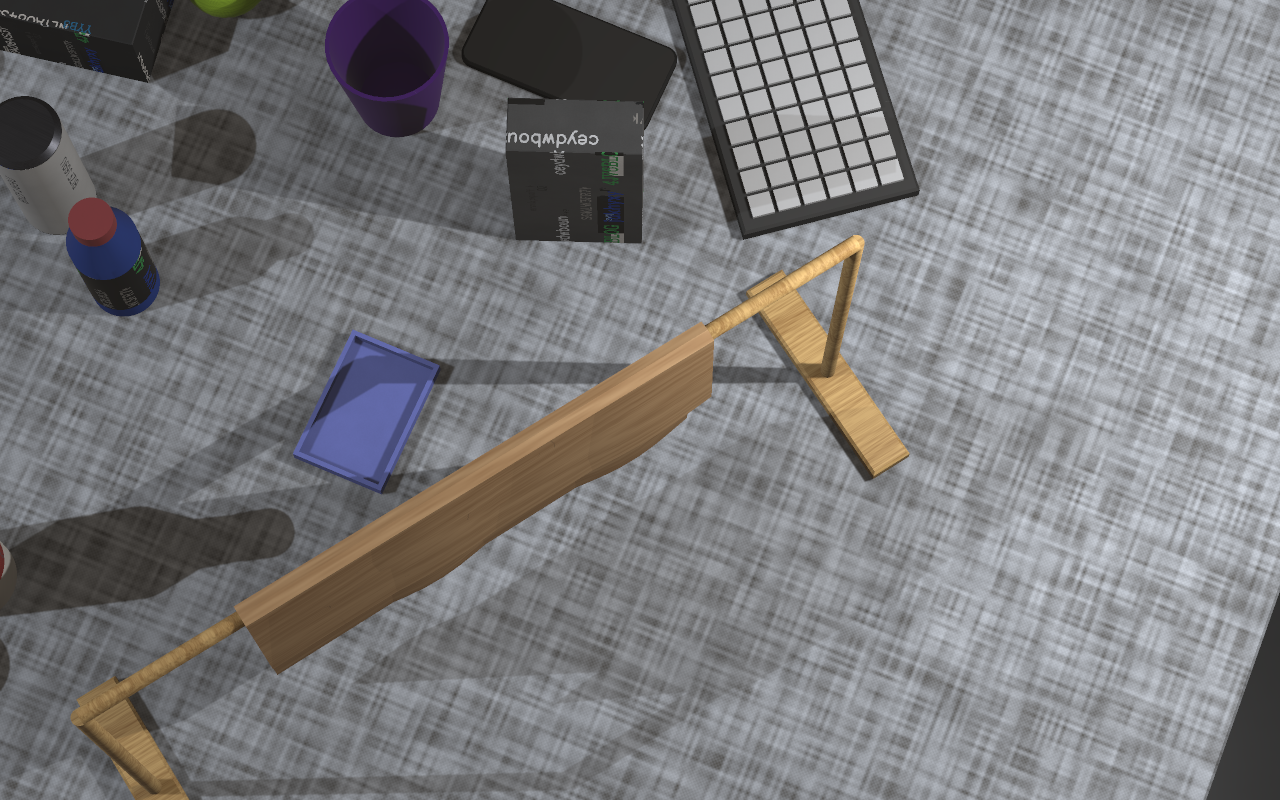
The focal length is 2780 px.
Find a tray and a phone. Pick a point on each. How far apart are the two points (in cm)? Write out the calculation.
Tray: pixel (367, 411), depth ~ 193.2 cm
Phone: pixel (567, 54), depth ~ 200.4 cm
Difference across the image ~ 29.2 cm
Depth difference = 200.4 - 193.2 = 7.2 cm
Distance = sqrt(difference across the image**2 + depth difference**2) = sqrt(29.2**2 + 7.2**2) = 30.1 cm
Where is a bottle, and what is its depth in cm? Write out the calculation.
Pixel: (111, 258)
Edges: (79, 271), (142, 240)
Size in the image = sqrt((142 - 79)**2 + (271 - 240)**2) = 70 px
Actual size ~ 4.7 cm
Depth = focal length * actual size / size in the image = 2780 * 4.7 / 70 = 186.7 cm
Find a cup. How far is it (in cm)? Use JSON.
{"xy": [389, 61], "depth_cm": 200.4}
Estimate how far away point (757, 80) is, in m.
1.989
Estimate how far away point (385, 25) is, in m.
1.961
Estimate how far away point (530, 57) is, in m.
2.003
